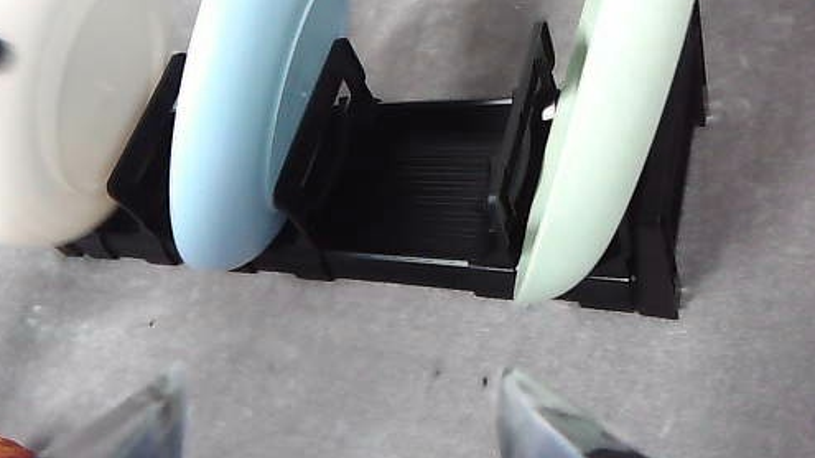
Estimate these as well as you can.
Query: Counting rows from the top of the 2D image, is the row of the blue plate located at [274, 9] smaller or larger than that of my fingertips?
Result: smaller
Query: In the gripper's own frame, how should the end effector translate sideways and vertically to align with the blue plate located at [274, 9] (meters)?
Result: left 0.026 and up 0.054
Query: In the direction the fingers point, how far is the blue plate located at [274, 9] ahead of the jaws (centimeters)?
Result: 18.5
